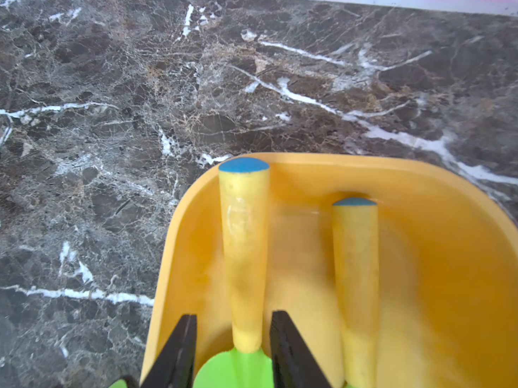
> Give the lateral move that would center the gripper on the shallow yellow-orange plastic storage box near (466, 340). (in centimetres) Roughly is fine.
12 centimetres right
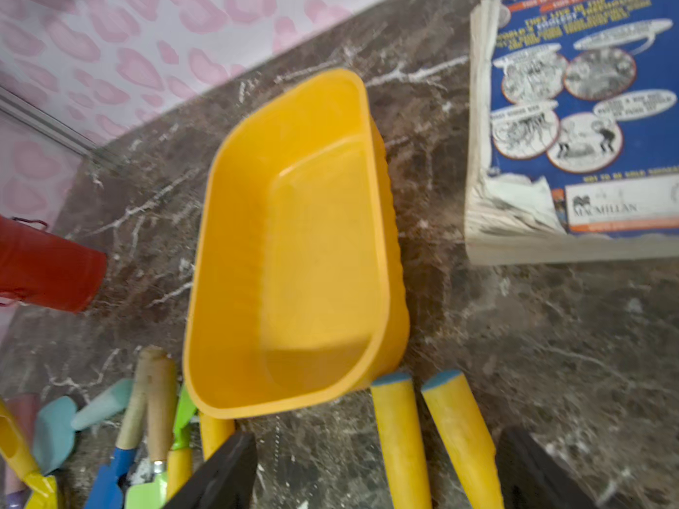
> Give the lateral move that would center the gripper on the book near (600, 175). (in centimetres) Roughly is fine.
13 centimetres right
